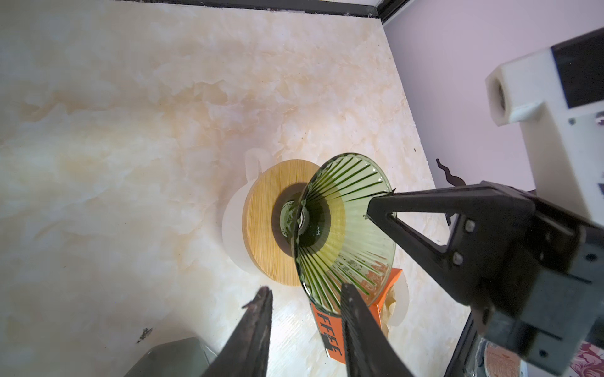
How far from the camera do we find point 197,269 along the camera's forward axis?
0.22 meters

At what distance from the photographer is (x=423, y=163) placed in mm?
501

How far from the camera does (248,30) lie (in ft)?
0.95

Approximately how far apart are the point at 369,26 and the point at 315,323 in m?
0.53

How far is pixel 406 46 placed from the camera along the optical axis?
52.8cm

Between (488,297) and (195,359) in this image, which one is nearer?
(488,297)

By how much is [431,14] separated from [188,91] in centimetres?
53.7

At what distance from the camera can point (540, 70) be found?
10.6cm

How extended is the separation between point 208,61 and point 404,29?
49.7cm

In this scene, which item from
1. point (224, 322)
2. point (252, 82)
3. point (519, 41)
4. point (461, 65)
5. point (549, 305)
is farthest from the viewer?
point (461, 65)

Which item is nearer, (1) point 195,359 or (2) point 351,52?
(1) point 195,359

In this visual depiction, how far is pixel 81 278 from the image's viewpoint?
0.565 feet

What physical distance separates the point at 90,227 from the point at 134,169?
0.184 feet

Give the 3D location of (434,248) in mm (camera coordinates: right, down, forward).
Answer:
(93, 47, 152)

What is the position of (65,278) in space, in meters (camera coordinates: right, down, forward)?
(-0.192, 0.075, 0.168)

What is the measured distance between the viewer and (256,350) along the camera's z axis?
6.7 cm

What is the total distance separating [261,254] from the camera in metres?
0.16
